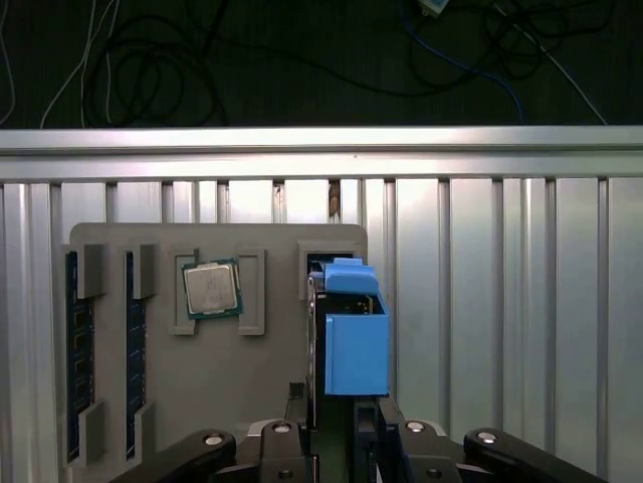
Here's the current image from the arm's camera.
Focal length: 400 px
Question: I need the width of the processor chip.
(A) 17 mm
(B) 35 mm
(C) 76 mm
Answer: B

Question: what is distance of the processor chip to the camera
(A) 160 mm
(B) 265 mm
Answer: B

